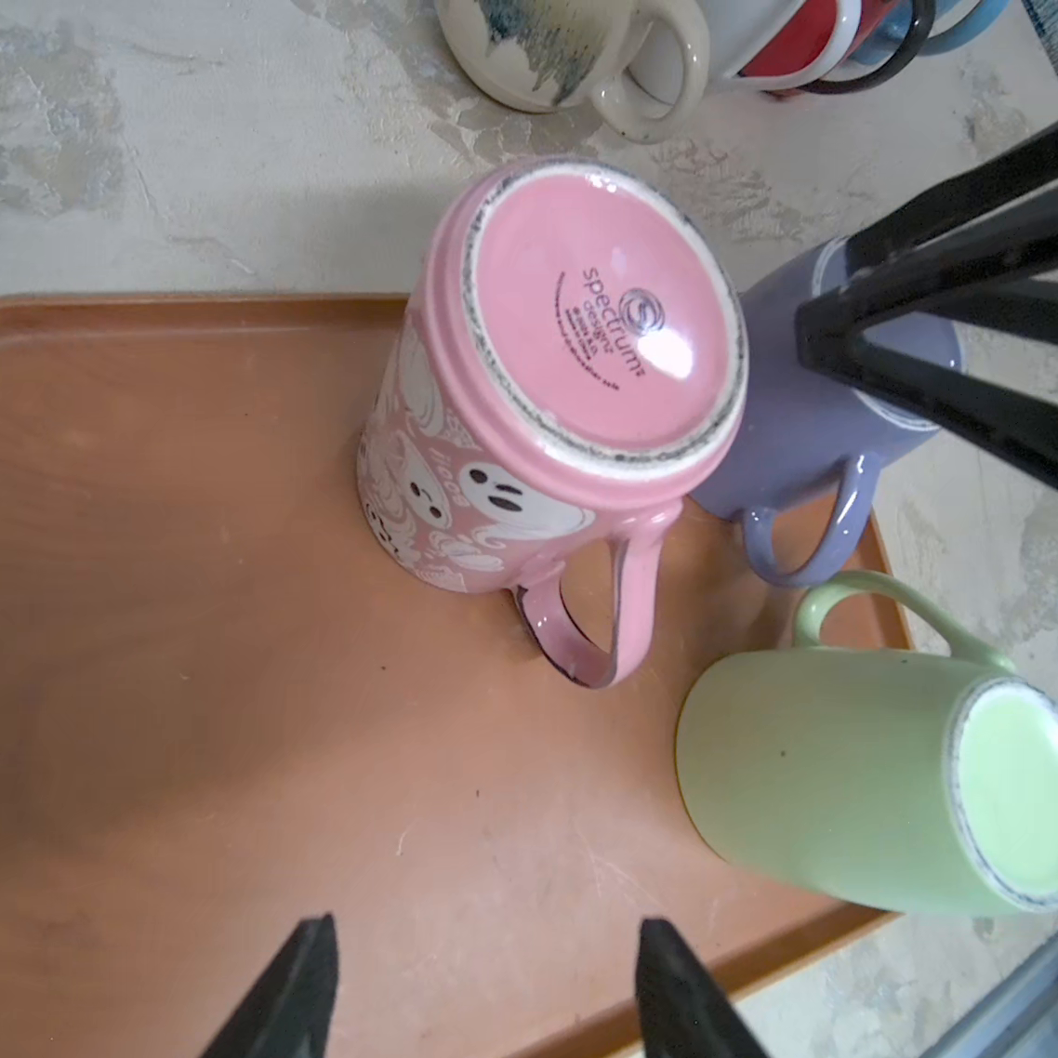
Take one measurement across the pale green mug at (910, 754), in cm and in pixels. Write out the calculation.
Actual span: about 9.5 cm
Opposite edges: (810, 891), (990, 646)
Span in pixels = sqrt((990 - 810)^2 + (891 - 646)^2) = 304 px
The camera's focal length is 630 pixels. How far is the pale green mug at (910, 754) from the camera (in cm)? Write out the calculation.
Depth = focal length * actual span / span in pixels = 630 * 9.5 / 304 = 19.7 cm
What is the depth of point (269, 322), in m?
0.24
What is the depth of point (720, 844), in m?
0.24
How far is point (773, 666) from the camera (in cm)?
23.5
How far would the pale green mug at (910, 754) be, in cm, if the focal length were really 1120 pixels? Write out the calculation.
Depth = focal length * actual span / span in pixels = 1120 * 9.5 / 304 = 35.0 cm
